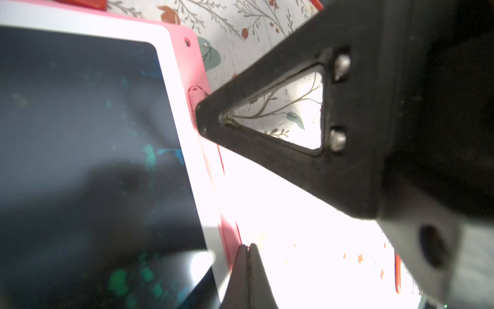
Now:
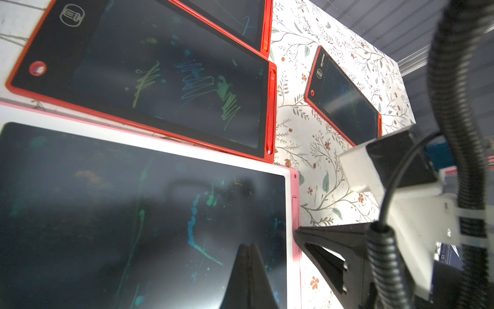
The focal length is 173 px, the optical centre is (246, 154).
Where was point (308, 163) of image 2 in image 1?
[230, 26]
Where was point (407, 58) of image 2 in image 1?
out of view
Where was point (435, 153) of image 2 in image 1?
moved
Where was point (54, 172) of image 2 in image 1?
out of view
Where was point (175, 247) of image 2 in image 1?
out of view
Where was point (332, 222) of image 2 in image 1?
[287, 136]
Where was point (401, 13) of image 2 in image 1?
out of view
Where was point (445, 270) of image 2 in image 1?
moved
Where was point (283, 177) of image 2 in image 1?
[150, 45]
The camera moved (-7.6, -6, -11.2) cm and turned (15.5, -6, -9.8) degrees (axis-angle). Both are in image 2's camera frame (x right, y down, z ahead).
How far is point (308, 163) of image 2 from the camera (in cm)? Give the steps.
Same point in image 1: (230, 26)
Lens distortion: small, but non-square pixels can throw off triangulation
Estimated depth ~ 24.9 cm
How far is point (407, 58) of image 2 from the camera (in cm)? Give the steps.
Same point in image 1: out of view, so can't triangulate
Estimated depth ~ 60.0 cm
